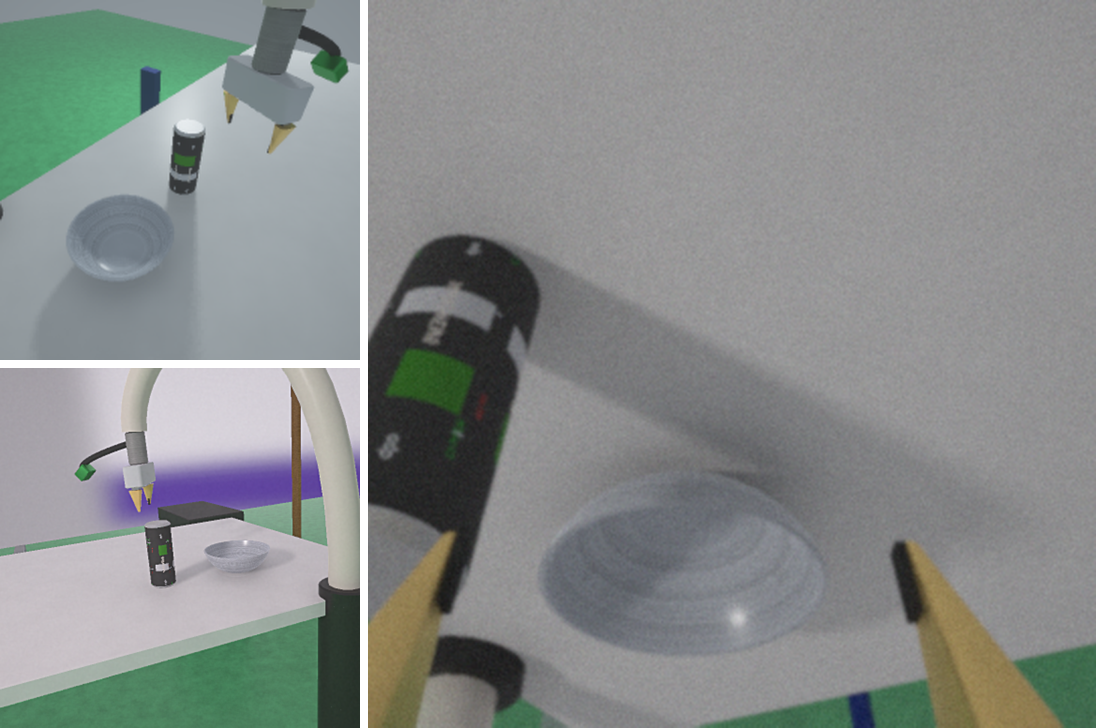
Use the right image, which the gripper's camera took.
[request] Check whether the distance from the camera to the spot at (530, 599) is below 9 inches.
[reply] No
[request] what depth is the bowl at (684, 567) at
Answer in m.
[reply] 0.405 meters
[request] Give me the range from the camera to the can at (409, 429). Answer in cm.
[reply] 18.1 centimeters
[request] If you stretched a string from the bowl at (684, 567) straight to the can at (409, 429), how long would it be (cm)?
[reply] 25.3 centimeters
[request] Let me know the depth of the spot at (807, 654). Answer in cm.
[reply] 50.0 centimeters
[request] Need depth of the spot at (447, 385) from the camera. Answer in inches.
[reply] 7.8 inches
